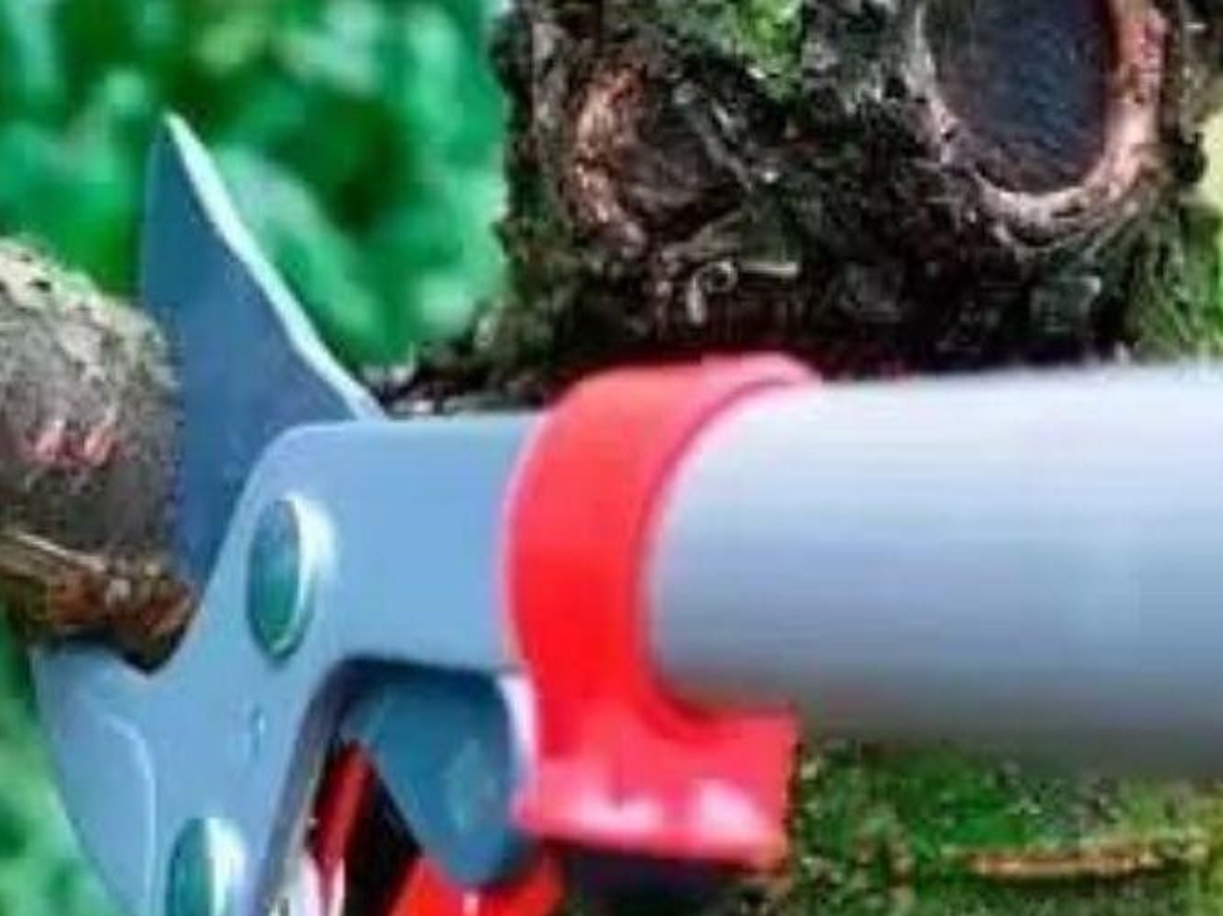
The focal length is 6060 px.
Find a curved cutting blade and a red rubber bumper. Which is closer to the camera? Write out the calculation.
Curved cutting blade: pixel (227, 342), depth ≈ 61.2 cm
Red rubber bumper: pixel (605, 645), depth ≈ 48.5 cm
Comparison: 48.5 < 61.2
Closer to the camera: red rubber bumper
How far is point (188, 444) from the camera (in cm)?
61.6
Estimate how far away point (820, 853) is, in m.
0.625
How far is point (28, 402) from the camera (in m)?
0.612
